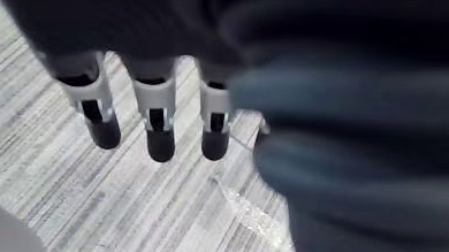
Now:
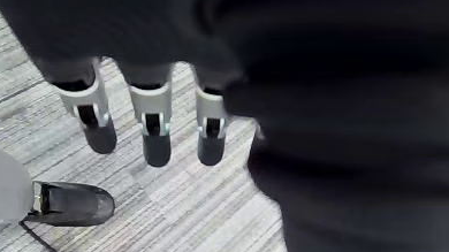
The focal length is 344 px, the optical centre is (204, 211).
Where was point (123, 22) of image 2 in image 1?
on the gripper
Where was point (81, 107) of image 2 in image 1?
on the gripper
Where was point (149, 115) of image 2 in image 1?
on the gripper
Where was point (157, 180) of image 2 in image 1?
out of view
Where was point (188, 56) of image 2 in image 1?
on the gripper
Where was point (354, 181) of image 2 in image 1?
on the gripper
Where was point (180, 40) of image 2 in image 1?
on the gripper
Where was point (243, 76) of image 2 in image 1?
on the gripper
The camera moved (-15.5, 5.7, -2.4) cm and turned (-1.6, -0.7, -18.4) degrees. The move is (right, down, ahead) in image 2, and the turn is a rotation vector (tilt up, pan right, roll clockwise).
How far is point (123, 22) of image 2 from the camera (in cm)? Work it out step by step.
In image 1: it moves with the camera, so can't triangulate
Depth by eye ≈ 6.5 cm
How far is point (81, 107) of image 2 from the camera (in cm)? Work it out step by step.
In image 1: it moves with the camera, so can't triangulate
Depth by eye ≈ 15.9 cm
